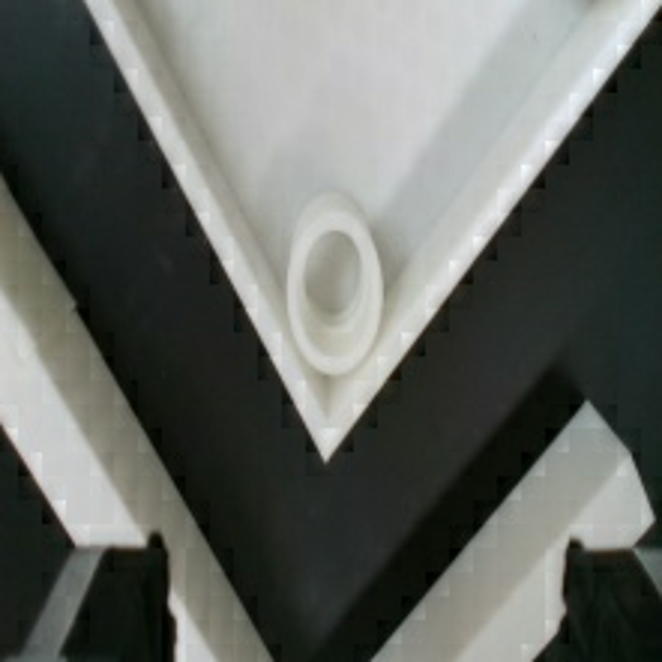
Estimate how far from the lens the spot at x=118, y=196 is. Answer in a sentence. The spot at x=118, y=196 lies at roughly 178 millimetres from the camera.
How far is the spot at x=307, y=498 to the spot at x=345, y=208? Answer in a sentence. Taking depth into account, the spot at x=307, y=498 and the spot at x=345, y=208 are 78 millimetres apart.
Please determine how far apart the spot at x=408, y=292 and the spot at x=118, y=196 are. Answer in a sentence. The real-world distance between the spot at x=408, y=292 and the spot at x=118, y=196 is approximately 110 millimetres.
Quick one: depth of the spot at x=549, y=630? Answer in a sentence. The camera is separated from the spot at x=549, y=630 by 185 millimetres.
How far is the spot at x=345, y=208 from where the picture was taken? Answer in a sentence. Measured from the camera, the spot at x=345, y=208 is 159 millimetres away.
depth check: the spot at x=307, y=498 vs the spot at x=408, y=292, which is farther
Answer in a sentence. When the spot at x=307, y=498 and the spot at x=408, y=292 are compared by camera distance, the farther is the spot at x=307, y=498.
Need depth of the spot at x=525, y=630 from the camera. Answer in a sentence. Along the camera's viewing axis, the spot at x=525, y=630 is 184 millimetres out.
